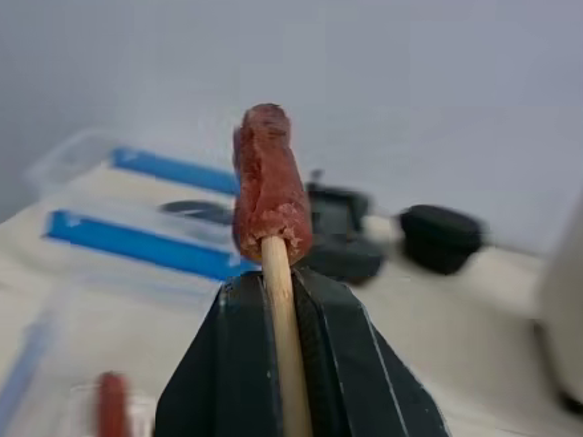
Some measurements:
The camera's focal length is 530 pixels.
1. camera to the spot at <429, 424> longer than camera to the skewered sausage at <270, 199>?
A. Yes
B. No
B
